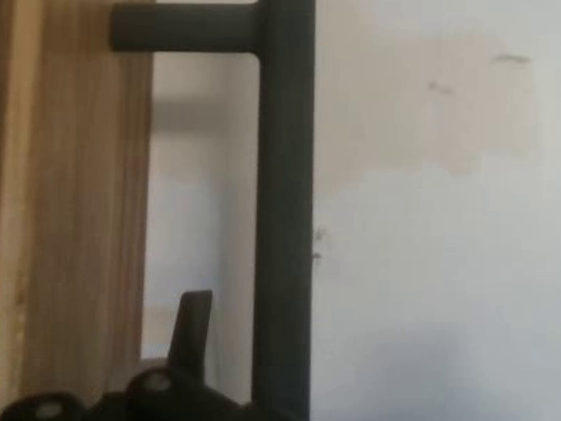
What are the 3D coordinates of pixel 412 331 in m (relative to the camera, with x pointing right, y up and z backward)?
(0.042, -0.039, -0.274)

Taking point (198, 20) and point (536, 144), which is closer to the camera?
point (198, 20)

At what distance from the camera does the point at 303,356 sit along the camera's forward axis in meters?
0.217

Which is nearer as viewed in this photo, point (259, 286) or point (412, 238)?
point (259, 286)

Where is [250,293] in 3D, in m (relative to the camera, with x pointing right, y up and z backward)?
(-0.010, -0.027, -0.277)

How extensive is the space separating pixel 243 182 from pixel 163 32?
0.074m

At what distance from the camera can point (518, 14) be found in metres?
0.282

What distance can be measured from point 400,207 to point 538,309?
0.175ft

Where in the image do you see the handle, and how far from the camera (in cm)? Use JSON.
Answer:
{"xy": [282, 181], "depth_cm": 21.8}

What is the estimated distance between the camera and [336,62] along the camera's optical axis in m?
0.283

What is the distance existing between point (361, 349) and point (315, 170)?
0.199 ft

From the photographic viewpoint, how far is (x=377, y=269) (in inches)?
10.90

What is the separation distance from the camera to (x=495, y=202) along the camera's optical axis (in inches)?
10.89

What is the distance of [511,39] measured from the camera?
0.922 ft

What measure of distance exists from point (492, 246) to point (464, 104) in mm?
48

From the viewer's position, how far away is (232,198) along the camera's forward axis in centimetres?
28.1

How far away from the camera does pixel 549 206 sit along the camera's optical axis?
0.904ft

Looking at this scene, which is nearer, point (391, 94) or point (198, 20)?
point (198, 20)
